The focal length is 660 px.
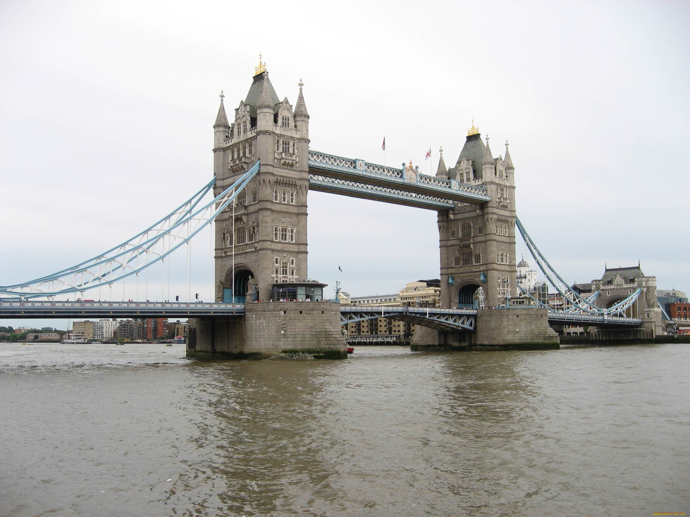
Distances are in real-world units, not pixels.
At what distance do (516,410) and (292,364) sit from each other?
24.6m

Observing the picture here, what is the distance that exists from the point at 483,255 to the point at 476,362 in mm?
29488

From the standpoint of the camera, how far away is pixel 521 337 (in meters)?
71.2

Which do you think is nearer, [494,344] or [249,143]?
[249,143]

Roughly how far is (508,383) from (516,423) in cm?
1252

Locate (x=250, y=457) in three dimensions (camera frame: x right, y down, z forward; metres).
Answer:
(-2.55, 5.36, 17.62)

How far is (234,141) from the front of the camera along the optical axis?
60.1 m

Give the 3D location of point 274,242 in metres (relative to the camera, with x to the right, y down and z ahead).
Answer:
(-6.12, -1.42, 57.00)

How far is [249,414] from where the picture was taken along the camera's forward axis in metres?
24.4

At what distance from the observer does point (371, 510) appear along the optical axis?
43.8 ft

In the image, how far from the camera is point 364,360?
57781 mm

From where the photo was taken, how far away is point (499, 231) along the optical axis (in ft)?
262

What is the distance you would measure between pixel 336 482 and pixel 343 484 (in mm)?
272

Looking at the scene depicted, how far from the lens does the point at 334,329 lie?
53.6 m

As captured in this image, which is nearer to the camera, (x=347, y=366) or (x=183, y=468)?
(x=183, y=468)

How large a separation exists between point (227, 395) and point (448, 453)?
14.4 m

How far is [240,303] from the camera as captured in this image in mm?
54281

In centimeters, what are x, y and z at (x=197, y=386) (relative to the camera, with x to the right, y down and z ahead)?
(-763, 661, 3388)

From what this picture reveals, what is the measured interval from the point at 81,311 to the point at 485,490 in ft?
132

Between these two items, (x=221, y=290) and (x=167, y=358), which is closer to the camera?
(x=221, y=290)

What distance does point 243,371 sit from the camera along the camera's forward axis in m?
42.0

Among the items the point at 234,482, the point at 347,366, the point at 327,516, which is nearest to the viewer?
the point at 327,516

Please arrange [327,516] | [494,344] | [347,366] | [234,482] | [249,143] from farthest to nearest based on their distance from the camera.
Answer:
[494,344], [249,143], [347,366], [234,482], [327,516]
